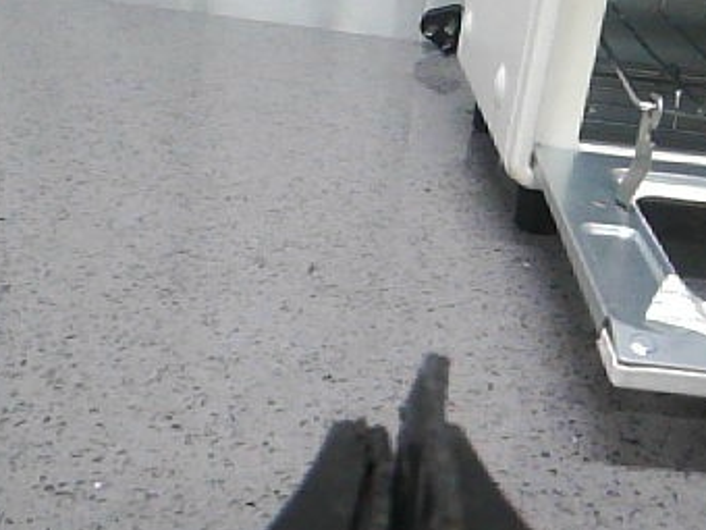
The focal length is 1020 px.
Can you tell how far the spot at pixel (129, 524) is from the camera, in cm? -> 24 centimetres
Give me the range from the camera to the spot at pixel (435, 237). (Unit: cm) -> 41 centimetres
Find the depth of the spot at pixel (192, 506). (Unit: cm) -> 24 centimetres
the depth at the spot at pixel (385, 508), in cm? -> 11 centimetres
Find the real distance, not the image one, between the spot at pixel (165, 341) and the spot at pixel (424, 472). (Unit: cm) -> 22 centimetres
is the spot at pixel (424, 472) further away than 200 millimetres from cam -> no
